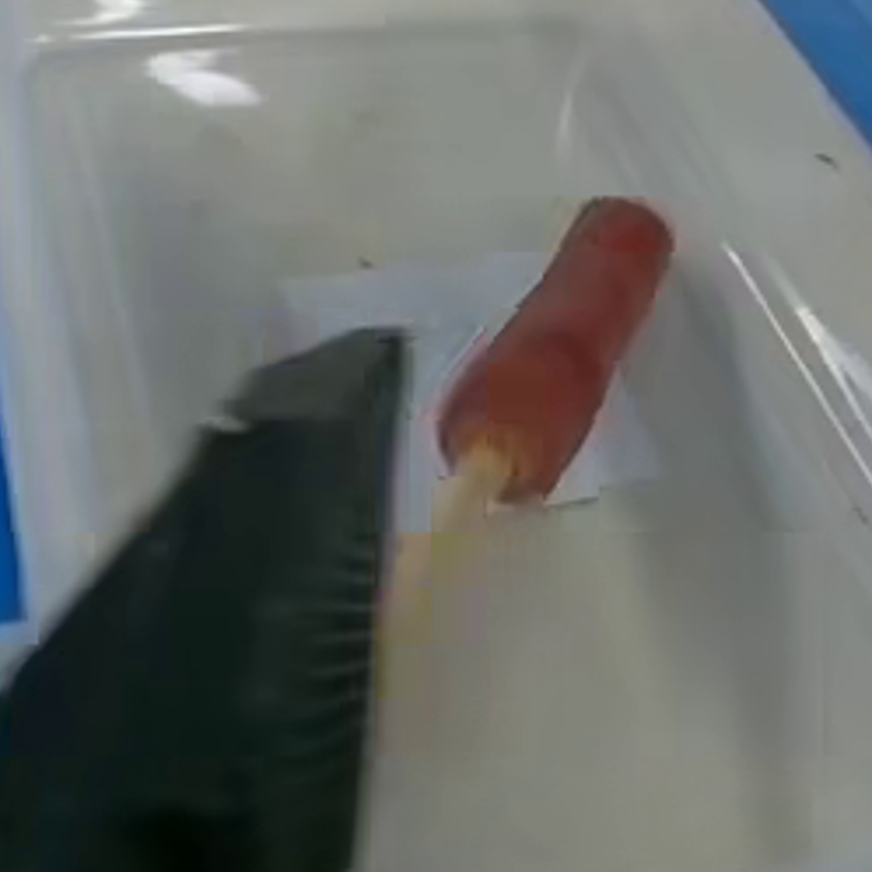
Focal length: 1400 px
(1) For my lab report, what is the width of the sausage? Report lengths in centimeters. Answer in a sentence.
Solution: The width of the sausage is 1.8 centimetres.
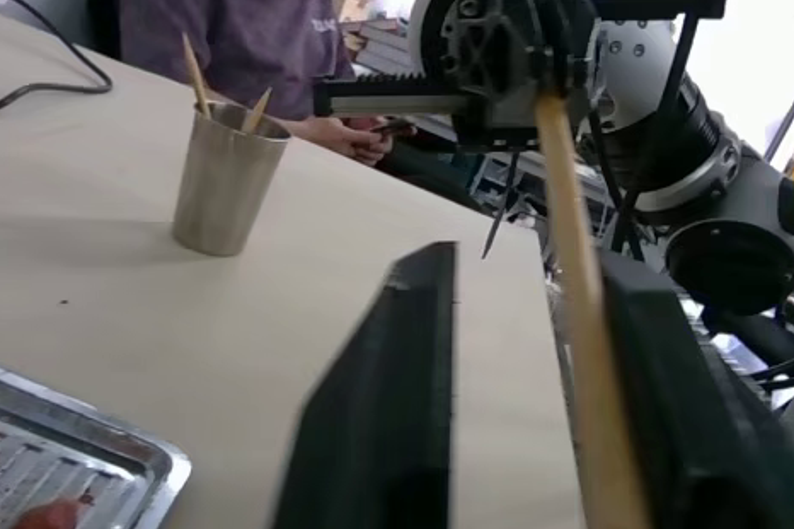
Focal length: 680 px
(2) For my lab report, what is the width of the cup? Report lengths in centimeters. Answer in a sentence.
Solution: The width of the cup is 5.1 centimetres.
